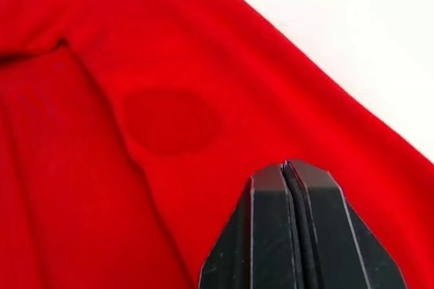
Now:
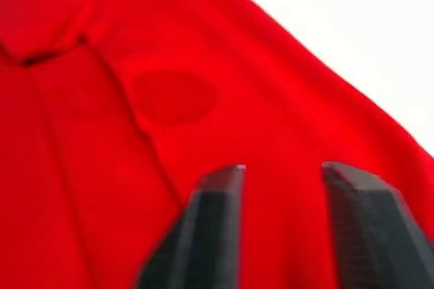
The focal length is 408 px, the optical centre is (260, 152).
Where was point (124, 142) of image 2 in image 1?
[100, 166]
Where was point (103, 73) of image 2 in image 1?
[80, 80]
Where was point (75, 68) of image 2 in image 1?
[47, 73]
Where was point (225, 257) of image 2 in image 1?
on the gripper
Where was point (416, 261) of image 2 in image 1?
on the gripper
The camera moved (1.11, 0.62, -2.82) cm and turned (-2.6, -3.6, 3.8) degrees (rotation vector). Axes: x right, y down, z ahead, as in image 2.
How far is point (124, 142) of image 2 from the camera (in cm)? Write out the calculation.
Same point in image 1: (100, 166)
Lens distortion: small
With the camera's turn undone = (100, 166) rotated by (2.6, 3.6, -3.8) degrees = (130, 157)
Shift in y = 157 − 142 = 15 px
Pixels from centre = 157 − 152 = 5 px
Depth = (focal length × move down − pixels from centre × move ahead) / shift = (408 × 0.62 − 5 × (-2.82)) / 15 = (252.96 − (-14.1)) / 15 = 267.06 / 15 = 17.8 cm
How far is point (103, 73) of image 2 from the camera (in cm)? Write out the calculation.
Same point in image 1: (80, 80)
Lens distortion: small
With the camera's turn undone = (80, 80) rotated by (2.6, 3.6, -3.8) degrees = (104, 74)
Shift in x = 104 − 103 = 1 px, too small to triangulate
Estimated depth ≈ 21.0 cm
